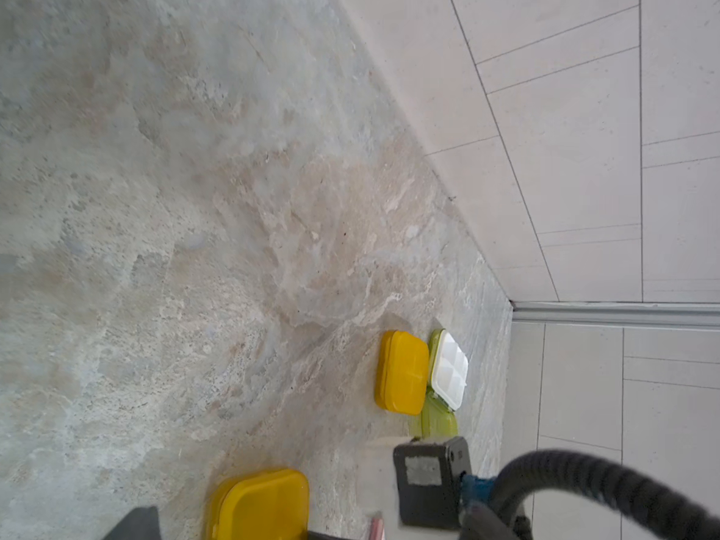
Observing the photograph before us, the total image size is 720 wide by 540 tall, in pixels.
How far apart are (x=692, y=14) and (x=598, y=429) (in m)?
0.592

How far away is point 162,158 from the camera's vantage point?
195 millimetres

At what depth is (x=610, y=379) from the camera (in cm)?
74.2

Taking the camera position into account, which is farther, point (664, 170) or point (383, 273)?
point (664, 170)

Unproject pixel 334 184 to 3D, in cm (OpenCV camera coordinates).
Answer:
(-2.2, -6.2, 32.2)

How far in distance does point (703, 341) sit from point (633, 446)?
0.187 metres

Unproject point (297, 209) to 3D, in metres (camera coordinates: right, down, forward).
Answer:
(-0.046, -0.039, 0.284)

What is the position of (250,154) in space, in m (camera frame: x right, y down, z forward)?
(-0.069, -0.066, 0.247)

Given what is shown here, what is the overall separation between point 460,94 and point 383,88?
0.088 meters

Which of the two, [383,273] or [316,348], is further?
[383,273]

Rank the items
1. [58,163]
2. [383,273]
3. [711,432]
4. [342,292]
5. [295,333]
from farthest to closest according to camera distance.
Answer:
1. [711,432]
2. [383,273]
3. [342,292]
4. [295,333]
5. [58,163]

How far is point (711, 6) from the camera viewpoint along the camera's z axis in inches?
12.99

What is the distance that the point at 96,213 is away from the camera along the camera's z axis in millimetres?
167

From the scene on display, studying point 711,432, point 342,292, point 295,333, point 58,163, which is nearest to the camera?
point 58,163

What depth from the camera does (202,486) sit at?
20.8 cm

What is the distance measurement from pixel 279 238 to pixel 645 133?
1.247 feet

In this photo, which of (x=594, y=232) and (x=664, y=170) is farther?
(x=594, y=232)

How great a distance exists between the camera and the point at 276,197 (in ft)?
0.873

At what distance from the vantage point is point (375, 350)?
37.0 centimetres

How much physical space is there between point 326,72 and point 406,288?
8.10 inches

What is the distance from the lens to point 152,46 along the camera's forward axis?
0.194 m

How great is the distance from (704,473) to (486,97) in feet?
2.006

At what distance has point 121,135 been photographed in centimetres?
17.8
